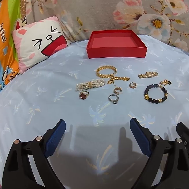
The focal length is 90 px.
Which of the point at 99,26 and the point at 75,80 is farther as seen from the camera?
the point at 99,26

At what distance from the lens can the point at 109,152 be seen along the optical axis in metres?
0.107

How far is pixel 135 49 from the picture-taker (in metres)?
0.285

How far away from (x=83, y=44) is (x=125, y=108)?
0.440 m

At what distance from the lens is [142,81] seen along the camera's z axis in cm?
20.5

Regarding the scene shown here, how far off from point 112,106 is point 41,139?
0.131 meters

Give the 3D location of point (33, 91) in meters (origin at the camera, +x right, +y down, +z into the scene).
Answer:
(-0.192, -0.010, 0.233)

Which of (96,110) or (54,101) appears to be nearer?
(96,110)

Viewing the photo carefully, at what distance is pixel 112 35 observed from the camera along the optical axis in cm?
44.5

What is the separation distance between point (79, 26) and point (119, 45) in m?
0.310

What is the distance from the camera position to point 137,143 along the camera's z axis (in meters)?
0.108

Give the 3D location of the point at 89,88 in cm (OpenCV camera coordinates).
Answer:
(-1.2, -1.5, 20.7)

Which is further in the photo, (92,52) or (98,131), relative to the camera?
(92,52)

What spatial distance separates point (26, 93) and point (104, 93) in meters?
0.248

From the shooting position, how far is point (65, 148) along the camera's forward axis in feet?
0.381

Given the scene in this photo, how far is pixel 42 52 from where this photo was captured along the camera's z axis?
15.95 inches

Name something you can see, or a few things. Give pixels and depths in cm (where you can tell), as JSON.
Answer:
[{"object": "gold watch", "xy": [148, 74], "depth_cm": 21.6}, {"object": "cartoon pillow", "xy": [39, 43], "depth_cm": 37.5}, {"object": "red clover ring", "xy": [83, 95]}, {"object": "silver ring", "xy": [113, 99]}, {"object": "red box", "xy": [117, 50], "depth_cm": 30.3}, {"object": "pale blue sheet", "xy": [24, 110], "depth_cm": 18.0}]

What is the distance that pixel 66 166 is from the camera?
9.4 cm
